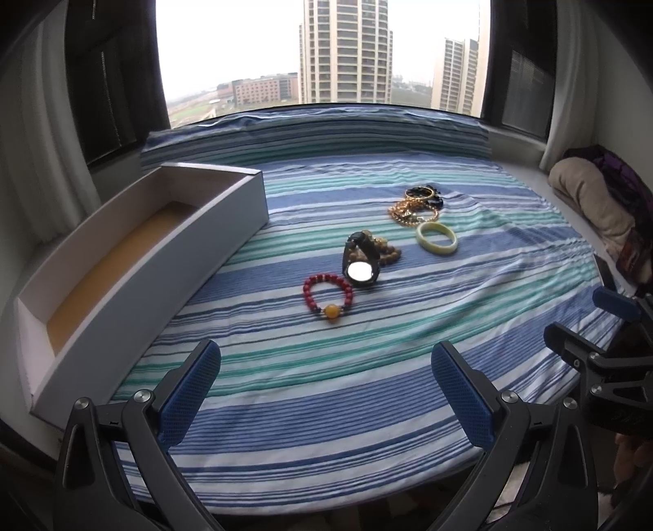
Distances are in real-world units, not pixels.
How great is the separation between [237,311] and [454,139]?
0.858 m

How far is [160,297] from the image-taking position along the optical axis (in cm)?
27.3

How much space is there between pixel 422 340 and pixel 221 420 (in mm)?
245

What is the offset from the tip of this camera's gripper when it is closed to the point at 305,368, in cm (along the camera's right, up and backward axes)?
(-2.0, -7.2, -13.1)

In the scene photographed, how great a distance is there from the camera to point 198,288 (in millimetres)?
336

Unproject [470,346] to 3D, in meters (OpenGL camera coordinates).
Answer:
(0.184, -0.096, -0.268)

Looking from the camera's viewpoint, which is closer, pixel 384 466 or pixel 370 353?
pixel 384 466

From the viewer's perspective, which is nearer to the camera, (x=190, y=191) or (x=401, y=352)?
(x=401, y=352)

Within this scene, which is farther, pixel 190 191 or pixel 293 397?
pixel 190 191

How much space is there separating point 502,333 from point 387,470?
0.764ft

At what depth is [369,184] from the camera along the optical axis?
21.71 inches

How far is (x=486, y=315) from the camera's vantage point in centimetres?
29.8

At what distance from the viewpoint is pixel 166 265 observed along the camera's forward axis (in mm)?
269

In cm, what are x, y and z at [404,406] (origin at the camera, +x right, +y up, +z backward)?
(8.3, -14.2, -22.6)

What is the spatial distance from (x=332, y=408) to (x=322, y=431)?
1.09 inches

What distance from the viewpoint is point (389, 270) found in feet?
1.188

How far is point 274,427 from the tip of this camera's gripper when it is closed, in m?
0.155

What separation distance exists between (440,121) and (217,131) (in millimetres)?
711

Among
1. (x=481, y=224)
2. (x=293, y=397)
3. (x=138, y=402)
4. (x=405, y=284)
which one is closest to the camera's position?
(x=138, y=402)

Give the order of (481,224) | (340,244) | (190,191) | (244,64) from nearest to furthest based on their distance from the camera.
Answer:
1. (340,244)
2. (481,224)
3. (190,191)
4. (244,64)

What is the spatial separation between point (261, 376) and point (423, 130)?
0.811 m

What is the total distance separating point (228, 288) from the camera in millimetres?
341

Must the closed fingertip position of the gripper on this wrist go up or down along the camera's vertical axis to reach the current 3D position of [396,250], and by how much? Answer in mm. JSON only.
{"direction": "up", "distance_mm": 65}

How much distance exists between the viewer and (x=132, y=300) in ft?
0.755

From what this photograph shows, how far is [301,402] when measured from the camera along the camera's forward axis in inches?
9.18

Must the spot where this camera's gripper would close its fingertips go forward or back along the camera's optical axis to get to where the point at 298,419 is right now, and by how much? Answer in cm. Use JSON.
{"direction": "forward", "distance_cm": 8.9}

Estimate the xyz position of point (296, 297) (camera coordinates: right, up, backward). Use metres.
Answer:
(-0.037, -0.036, -0.330)
